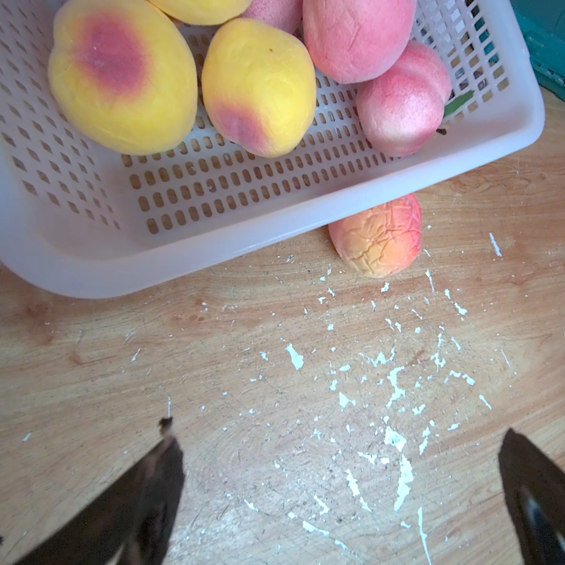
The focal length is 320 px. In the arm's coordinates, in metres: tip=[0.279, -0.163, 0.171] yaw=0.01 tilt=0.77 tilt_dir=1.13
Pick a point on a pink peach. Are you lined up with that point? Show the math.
Pink peach: at (355, 32)
Where the gripper would land if lowered vertically: (248, 390)
Error right in the picture ≈ 0.039 m
Error up in the picture ≈ 0.211 m
Picture right, in the arm's axes = (cos(yaw), sin(yaw)) = (cos(0.01), sin(0.01)) = (1.000, 0.010)
Picture up, in the arm's axes = (-sin(yaw), cos(yaw)) = (-0.010, 1.000)
Move = error right * picture right + error up * picture up = 0.039 * (1.000, 0.010) + 0.211 * (-0.010, 1.000) = (0.037, 0.211) m
New position = tip + move = (0.279, -0.163) + (0.037, 0.211) = (0.316, 0.048) m
Length of the move = sqrt(0.037^2 + 0.211^2) = 0.214 m
Lined up (within 0.02 m)? 0.214 >= 0.02, so no
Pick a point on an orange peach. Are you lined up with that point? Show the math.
Orange peach: at (377, 240)
Where the gripper would land if lowered vertically: (248, 390)
Error right in the picture ≈ 0.076 m
Error up in the picture ≈ 0.099 m
Picture right, in the arm's axes = (cos(yaw), sin(yaw)) = (cos(0.01), sin(0.01)) = (1.000, 0.010)
Picture up, in the arm's axes = (-sin(yaw), cos(yaw)) = (-0.010, 1.000)
Move = error right * picture right + error up * picture up = 0.076 * (1.000, 0.010) + 0.099 * (-0.010, 1.000) = (0.075, 0.100) m
New position = tip + move = (0.279, -0.163) + (0.075, 0.100) = (0.354, -0.063) m
Length of the move = sqrt(0.075^2 + 0.100^2) = 0.125 m
Lined up (within 0.02 m)? 0.125 >= 0.02, so no
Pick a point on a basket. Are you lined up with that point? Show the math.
Basket: at (100, 222)
Where the gripper would land if lowered vertically: (248, 390)
Error right in the picture ≈ -0.092 m
Error up in the picture ≈ 0.092 m
Picture right, in the arm's axes = (cos(yaw), sin(yaw)) = (cos(0.01), sin(0.01)) = (1.000, 0.010)
Picture up, in the arm's axes = (-sin(yaw), cos(yaw)) = (-0.010, 1.000)
Move = error right * picture right + error up * picture up = -0.092 * (1.000, 0.010) + 0.092 * (-0.010, 1.000) = (-0.093, 0.091) m
New position = tip + move = (0.279, -0.163) + (-0.093, 0.091) = (0.186, -0.072) m
Length of the move = sqrt((-0.093)^2 + 0.091^2) = 0.130 m
Lined up (within 0.02 m)? 0.130 >= 0.02, so no
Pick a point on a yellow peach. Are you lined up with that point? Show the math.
Yellow peach: at (123, 69)
Where the gripper would land if lowered vertically: (248, 390)
Error right in the picture ≈ -0.085 m
Error up in the picture ≈ 0.161 m
Picture right, in the arm's axes = (cos(yaw), sin(yaw)) = (cos(0.01), sin(0.01)) = (1.000, 0.010)
Picture up, in the arm's axes = (-sin(yaw), cos(yaw)) = (-0.010, 1.000)
Move = error right * picture right + error up * picture up = -0.085 * (1.000, 0.010) + 0.161 * (-0.010, 1.000) = (-0.087, 0.160) m
New position = tip + move = (0.279, -0.163) + (-0.087, 0.160) = (0.192, -0.003) m
Length of the move = sqrt((-0.087)^2 + 0.160^2) = 0.182 m
Lined up (within 0.02 m)? 0.182 >= 0.02, so no
